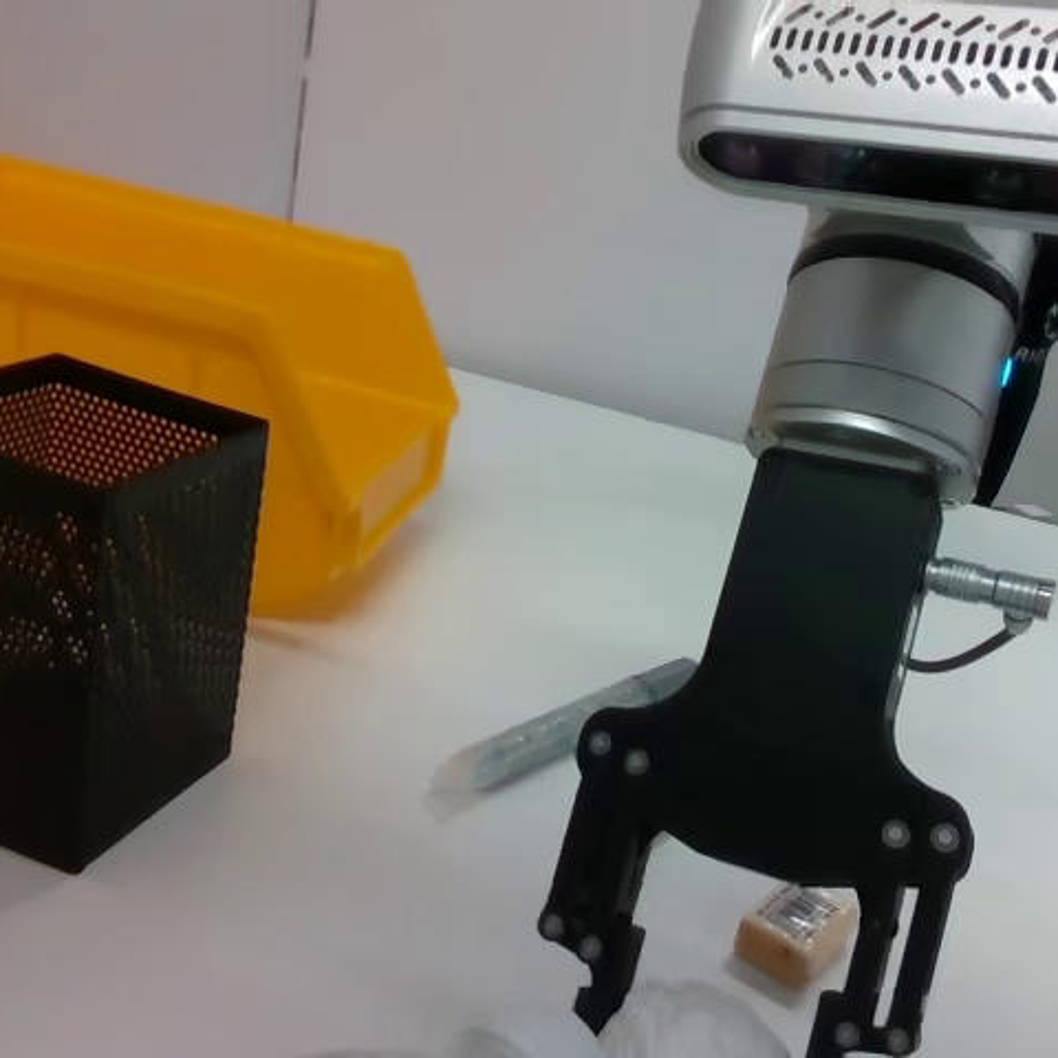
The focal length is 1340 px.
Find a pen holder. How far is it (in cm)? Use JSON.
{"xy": [100, 490], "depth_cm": 30.9}
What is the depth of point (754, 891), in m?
0.403
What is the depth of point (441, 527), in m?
0.617
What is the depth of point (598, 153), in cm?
82.1
